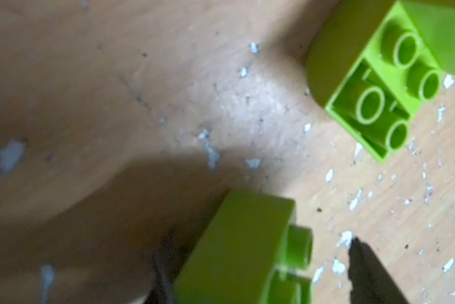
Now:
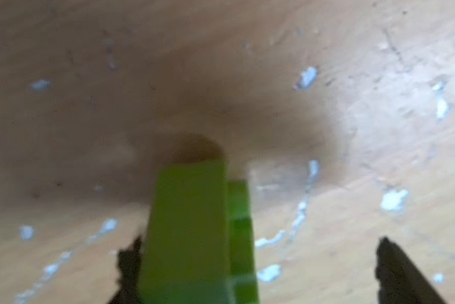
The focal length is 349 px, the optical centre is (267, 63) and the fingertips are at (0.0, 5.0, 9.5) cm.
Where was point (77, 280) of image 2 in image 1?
out of view
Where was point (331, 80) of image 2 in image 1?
[54, 152]
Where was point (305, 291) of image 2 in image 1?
out of view
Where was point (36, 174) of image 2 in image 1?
out of view
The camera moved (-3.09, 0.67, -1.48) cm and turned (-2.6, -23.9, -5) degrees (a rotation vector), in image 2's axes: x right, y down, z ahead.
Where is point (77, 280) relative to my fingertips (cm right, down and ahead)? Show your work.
Same point in image 1: out of view, so can't triangulate
Depth ≈ 11.6 cm
Right of the camera ≈ -6.4 cm
Down from the camera ≈ 6.8 cm
Offset = (right, down, depth) - fingertips = (-6.4, 6.8, 11.6) - (0.0, 5.0, 9.5) = (-6.4, 1.8, 2.1) cm
Would the fingertips close on that exact spot? no
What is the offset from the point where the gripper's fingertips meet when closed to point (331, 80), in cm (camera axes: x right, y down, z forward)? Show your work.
Same point in image 1: (54, 152)
Lens distortion: small
Corrected for the turn = (54, 152) rotated by (2.6, 23.9, 5) degrees = (217, 114)
Shift in x = 217 - 331 = -114 px
Pixels from centre = 217 - 267 = -50 px
Depth = (focal length · move right - pixels from centre · move ahead) / shift = (349 · (-3.09) - (-50) · (-1.48)) / (-114) = (-1078.41 - 74) / (-114) = -1152.41 / (-114) = 10.1 cm
Right of the camera = (x - centre x) · depth / focal length = (331 - 267) · 10.1 / 349 = 1.9 cm
Down from the camera = (y - centre y) · depth / focal length = (80 - 63) · 10.1 / 349 = 0.5 cm
Offset = (right, down, depth) - fingertips = (1.9, 0.5, 10.1) - (0.0, 5.0, 9.5) = (1.9, -4.5, 0.6) cm
Would the fingertips close on that exact spot? no
